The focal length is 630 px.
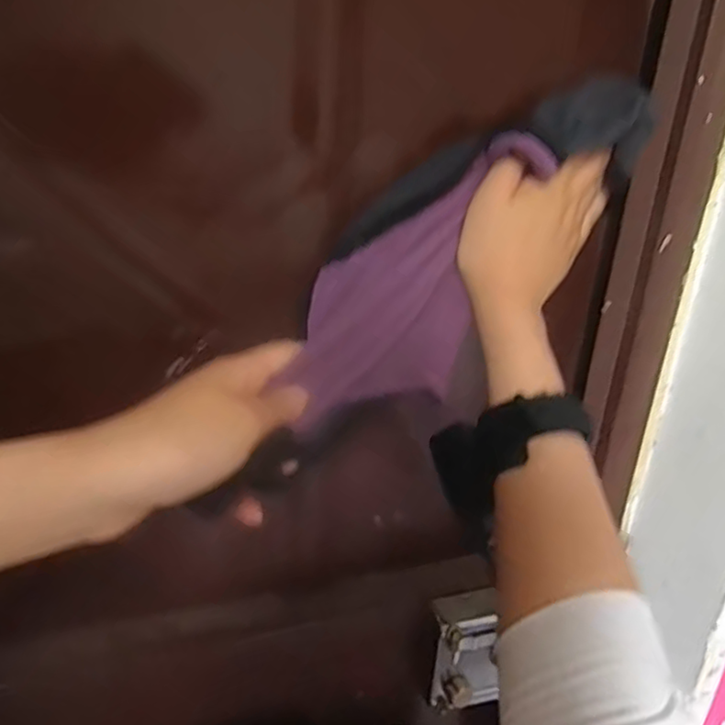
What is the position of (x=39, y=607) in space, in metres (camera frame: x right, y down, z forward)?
(-0.227, 0.172, 0.443)

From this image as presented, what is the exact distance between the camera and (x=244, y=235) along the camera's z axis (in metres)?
0.357

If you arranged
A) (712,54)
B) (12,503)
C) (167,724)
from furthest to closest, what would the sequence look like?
(167,724), (712,54), (12,503)

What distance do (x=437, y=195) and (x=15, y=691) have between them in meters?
0.437

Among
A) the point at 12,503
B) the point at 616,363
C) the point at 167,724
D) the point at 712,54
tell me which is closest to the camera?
the point at 12,503

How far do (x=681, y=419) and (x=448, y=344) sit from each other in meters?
0.199

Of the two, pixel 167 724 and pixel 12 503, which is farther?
pixel 167 724

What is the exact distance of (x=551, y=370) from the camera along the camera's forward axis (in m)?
0.337

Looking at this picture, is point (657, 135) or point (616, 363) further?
point (616, 363)

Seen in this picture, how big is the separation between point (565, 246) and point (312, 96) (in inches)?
6.95

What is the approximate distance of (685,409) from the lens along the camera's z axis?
444 mm

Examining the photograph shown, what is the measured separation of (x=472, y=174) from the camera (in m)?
0.364

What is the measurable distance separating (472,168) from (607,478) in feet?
0.857

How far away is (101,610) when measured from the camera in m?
0.464

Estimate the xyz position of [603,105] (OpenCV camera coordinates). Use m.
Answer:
(0.138, -0.147, 0.363)

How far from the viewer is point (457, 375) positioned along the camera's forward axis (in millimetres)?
446

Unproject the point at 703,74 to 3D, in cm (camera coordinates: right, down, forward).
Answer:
(19.8, -16.7, 36.8)

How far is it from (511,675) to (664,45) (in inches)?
13.11

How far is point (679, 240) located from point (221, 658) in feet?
1.476

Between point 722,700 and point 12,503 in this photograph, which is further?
point 722,700

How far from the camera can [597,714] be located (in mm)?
231

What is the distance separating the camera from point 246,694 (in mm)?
500

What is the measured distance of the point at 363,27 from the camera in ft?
1.091
